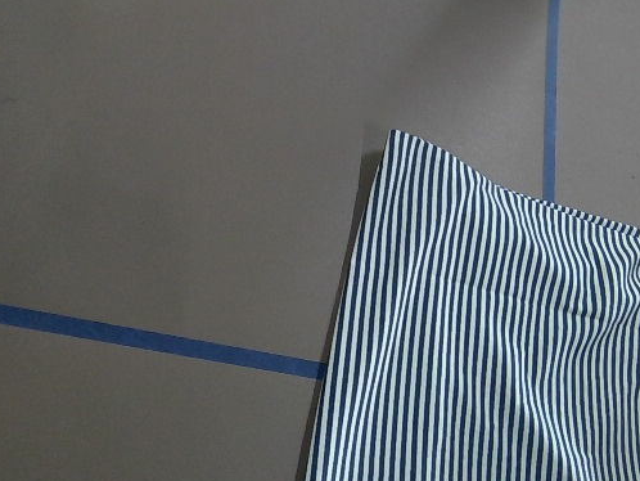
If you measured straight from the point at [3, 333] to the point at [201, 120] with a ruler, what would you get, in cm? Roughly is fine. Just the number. 16
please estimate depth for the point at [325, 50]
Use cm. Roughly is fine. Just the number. 41
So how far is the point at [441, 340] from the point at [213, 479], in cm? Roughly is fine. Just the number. 16
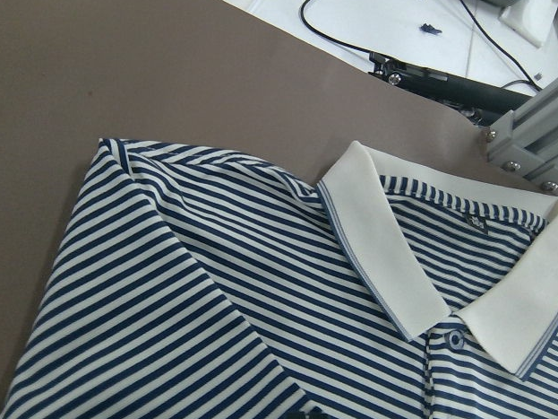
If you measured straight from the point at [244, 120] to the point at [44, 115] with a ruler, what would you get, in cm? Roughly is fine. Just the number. 11
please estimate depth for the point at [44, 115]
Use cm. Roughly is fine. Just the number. 22
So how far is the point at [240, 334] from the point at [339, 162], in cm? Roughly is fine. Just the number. 11
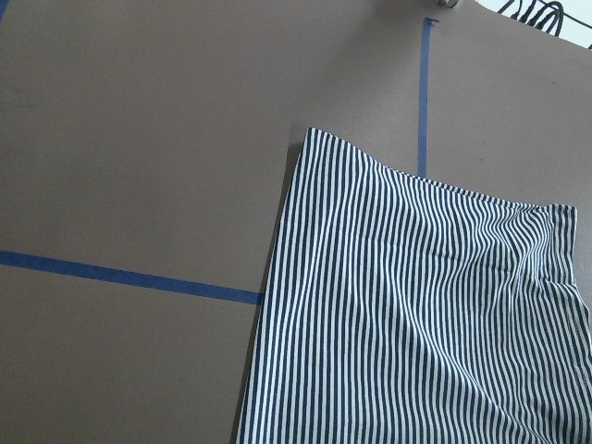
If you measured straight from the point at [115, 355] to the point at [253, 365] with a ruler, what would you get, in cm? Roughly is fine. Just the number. 10
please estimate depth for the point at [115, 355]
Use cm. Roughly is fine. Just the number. 31
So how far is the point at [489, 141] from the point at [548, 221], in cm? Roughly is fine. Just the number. 11
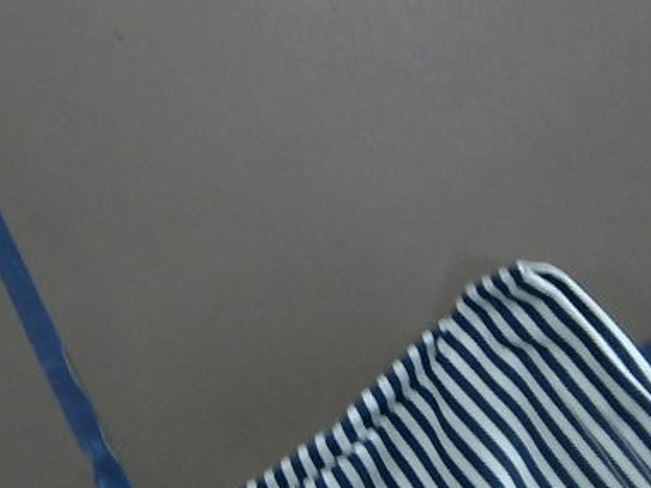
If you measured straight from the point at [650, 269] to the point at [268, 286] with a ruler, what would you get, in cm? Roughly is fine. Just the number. 12
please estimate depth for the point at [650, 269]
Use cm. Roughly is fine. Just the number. 25
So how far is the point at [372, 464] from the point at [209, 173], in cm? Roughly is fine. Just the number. 11
